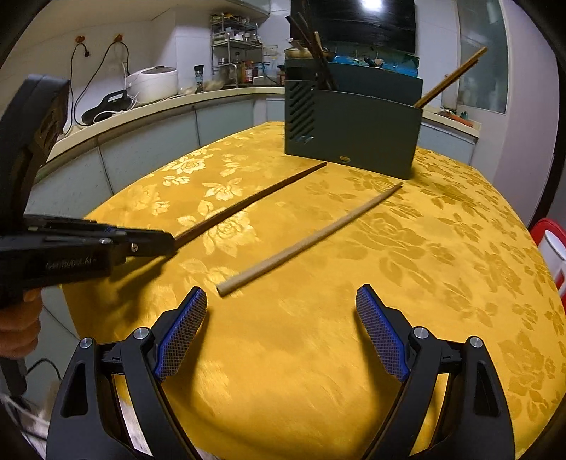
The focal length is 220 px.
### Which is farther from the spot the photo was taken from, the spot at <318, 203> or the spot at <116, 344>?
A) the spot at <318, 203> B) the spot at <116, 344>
A

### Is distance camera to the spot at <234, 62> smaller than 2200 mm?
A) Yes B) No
A

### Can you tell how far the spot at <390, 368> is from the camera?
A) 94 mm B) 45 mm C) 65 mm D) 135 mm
C

